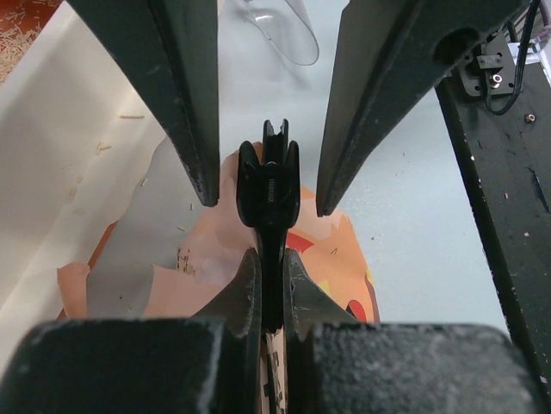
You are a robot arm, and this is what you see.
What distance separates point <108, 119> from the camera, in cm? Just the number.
21.2
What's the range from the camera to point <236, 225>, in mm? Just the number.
150
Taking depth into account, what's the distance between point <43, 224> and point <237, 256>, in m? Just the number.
0.121
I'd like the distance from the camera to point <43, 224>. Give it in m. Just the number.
0.190
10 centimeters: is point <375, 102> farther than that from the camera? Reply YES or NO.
NO
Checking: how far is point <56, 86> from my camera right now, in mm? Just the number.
172
